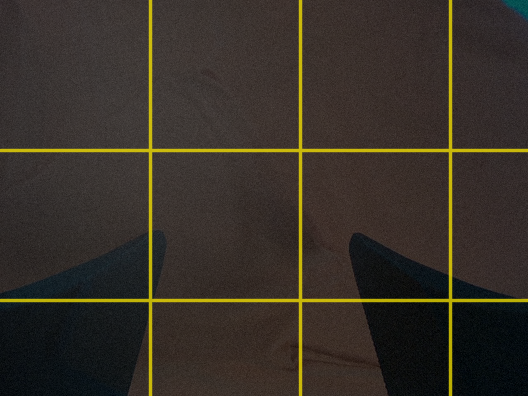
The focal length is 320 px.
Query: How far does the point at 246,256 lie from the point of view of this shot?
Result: About 19.3 cm.
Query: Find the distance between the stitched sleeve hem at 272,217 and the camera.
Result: About 19.1 cm.
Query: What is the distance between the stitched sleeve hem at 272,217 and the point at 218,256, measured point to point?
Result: About 3.8 cm.
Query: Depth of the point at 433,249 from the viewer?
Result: About 23.3 cm.
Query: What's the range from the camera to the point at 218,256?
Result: About 18.8 cm.
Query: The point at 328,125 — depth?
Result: About 18.4 cm.
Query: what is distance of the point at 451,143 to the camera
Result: About 21.1 cm.
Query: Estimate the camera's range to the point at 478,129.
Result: About 21.4 cm.
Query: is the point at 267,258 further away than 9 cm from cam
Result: Yep.
